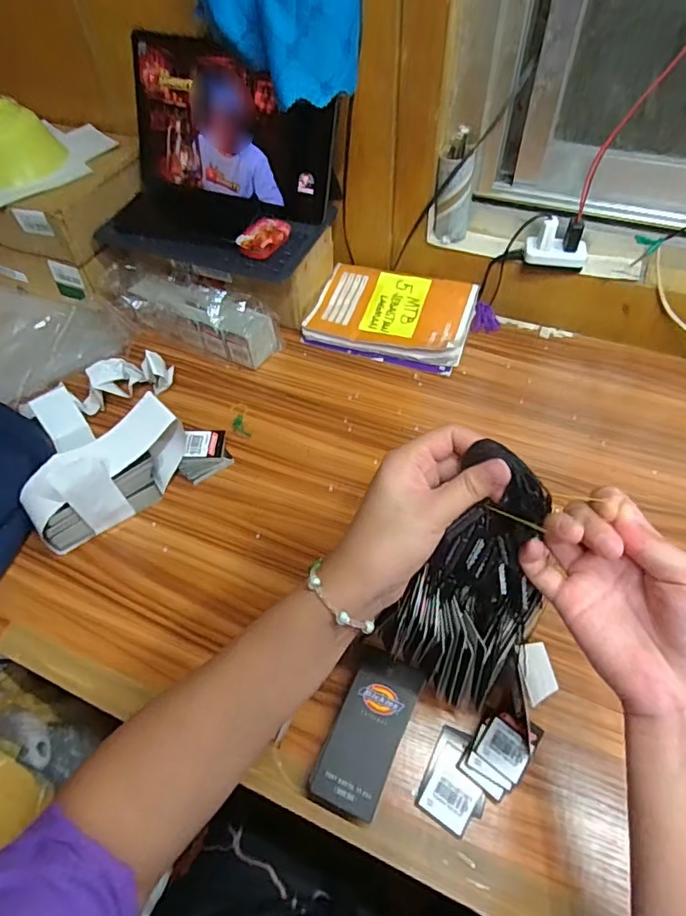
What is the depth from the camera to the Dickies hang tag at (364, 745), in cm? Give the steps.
Edges: (398, 662), (334, 812)
Physical span across the view ≈ 12.7 cm
Apparent span = √((398 - 334)² + (812 - 662)²) = 163 px
Focal length ≈ 530 px
Distance = focal length · physical span / apparent span = 530 · 12.7 / 163 = 41.3 cm
